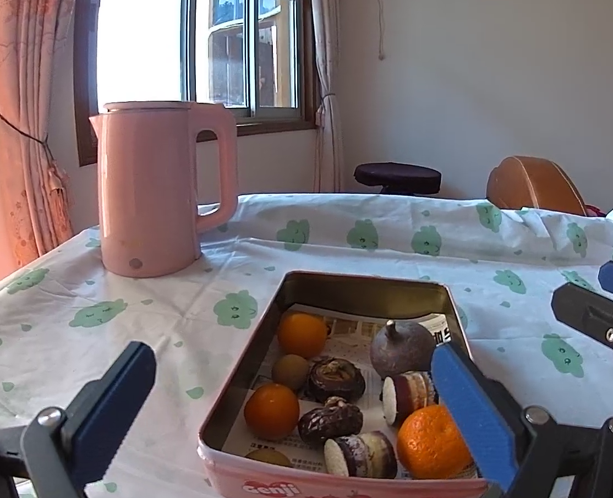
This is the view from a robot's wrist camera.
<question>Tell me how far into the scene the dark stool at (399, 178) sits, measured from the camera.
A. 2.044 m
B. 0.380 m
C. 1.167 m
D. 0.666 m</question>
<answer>A</answer>
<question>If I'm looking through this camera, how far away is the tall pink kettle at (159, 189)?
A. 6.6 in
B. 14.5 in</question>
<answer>B</answer>
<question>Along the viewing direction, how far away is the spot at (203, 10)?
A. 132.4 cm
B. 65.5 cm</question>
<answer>A</answer>
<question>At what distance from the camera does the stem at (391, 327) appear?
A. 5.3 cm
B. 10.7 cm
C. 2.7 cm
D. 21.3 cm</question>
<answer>D</answer>
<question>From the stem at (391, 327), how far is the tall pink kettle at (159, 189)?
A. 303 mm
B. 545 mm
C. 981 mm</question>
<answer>A</answer>
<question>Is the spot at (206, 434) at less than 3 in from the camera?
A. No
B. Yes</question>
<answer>A</answer>
